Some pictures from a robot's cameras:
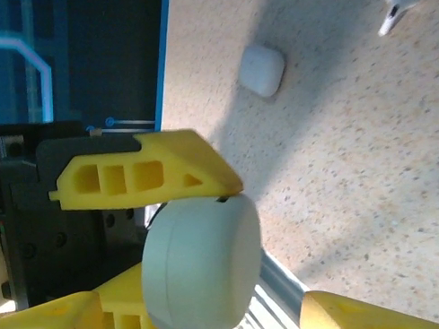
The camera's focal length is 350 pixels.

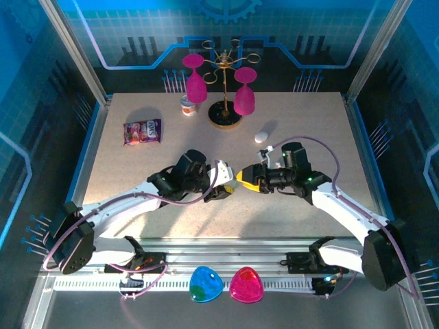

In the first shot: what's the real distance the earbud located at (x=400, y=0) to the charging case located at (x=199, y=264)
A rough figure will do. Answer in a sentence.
Between the earbud located at (x=400, y=0) and the charging case located at (x=199, y=264), the distance is 211 mm.
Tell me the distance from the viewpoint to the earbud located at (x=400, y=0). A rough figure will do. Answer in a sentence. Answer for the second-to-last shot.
The range from the camera to the earbud located at (x=400, y=0) is 222 mm.
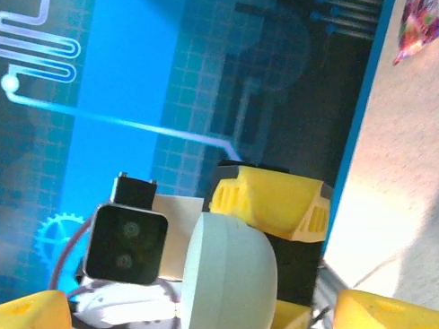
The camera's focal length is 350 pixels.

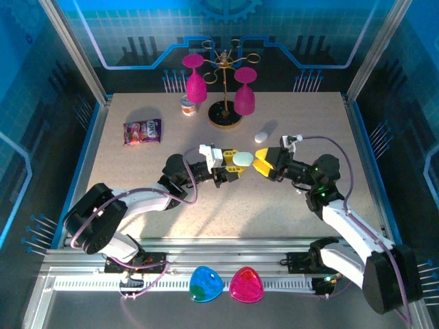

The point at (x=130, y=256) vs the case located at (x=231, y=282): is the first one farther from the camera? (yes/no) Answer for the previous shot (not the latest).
yes
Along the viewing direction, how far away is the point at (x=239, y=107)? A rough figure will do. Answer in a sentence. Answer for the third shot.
From where the picture was taken, the point at (x=239, y=107) is about 787 mm away.
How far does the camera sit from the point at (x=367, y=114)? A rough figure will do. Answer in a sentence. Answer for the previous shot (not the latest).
The distance from the camera to the point at (x=367, y=114) is 709 mm.
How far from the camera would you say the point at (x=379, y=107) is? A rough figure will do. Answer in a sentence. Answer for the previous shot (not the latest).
The distance between the lens and the point at (x=379, y=107) is 664 mm.
